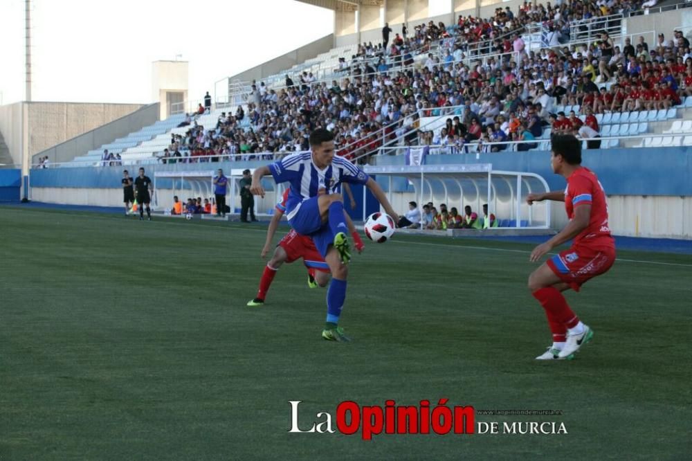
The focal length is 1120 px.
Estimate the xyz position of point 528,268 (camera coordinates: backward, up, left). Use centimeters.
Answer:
(-1811, -61, -294)

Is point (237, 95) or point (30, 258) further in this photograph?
point (237, 95)

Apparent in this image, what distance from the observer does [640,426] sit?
6172mm

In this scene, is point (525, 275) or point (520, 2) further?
point (520, 2)

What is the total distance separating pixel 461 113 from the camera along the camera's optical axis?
36.3 m

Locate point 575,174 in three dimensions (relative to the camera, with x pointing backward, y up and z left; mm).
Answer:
(-8359, 420, -1709)

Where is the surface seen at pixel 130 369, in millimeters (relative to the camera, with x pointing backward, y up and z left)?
(-7973, -991, 1532)

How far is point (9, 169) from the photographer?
73625mm

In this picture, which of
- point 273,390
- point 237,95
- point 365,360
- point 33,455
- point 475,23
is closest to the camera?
point 33,455

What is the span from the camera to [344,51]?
59188 mm

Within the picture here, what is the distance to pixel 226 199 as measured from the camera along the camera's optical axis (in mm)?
46094

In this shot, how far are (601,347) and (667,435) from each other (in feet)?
11.0

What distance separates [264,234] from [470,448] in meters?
23.7

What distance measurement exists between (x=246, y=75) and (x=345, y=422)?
59.2 meters

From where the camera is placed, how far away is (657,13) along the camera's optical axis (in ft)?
109

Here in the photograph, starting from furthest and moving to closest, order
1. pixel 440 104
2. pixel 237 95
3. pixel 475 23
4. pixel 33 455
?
1. pixel 237 95
2. pixel 475 23
3. pixel 440 104
4. pixel 33 455

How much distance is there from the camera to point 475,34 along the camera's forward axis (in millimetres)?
43250

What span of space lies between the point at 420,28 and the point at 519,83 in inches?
644

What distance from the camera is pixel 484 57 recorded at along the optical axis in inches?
1563

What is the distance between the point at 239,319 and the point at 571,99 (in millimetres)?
21924

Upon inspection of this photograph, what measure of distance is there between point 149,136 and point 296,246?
55812 millimetres

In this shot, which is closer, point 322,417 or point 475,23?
point 322,417

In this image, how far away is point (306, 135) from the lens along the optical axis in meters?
43.9
